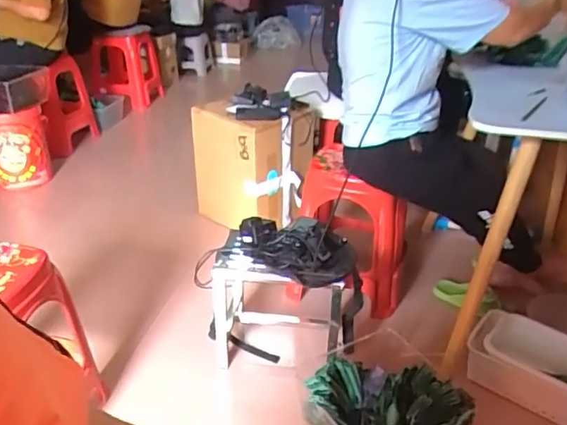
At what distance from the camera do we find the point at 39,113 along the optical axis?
87.99 inches

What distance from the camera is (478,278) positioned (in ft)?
4.100

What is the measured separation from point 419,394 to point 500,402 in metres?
0.324

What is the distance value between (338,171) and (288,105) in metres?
0.460

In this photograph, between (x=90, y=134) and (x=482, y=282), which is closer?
(x=482, y=282)

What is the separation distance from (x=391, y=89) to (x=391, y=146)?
0.494 ft

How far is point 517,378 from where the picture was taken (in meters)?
1.301

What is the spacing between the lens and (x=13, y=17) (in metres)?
2.114

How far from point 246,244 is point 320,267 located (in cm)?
20.2

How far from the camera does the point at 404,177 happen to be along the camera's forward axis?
1465 mm

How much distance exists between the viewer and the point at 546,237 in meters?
2.049

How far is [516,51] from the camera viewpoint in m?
1.499

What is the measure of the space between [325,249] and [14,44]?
5.781ft

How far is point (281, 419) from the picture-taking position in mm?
1339

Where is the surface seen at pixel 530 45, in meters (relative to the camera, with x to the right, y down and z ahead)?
(0.692, -0.468, 1.455)

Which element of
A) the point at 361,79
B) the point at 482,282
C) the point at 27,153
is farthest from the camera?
the point at 27,153

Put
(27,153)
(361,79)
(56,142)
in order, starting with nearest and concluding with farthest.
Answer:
1. (361,79)
2. (27,153)
3. (56,142)

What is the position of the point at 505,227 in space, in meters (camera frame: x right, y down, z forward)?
(0.493, 0.033, 1.163)

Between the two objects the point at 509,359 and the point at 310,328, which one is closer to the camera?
the point at 509,359

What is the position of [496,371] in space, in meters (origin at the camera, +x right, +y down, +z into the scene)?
(0.537, 0.399, 1.323)

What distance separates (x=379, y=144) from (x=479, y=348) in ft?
1.938

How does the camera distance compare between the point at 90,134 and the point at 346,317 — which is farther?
the point at 90,134

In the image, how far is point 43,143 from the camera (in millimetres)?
2308
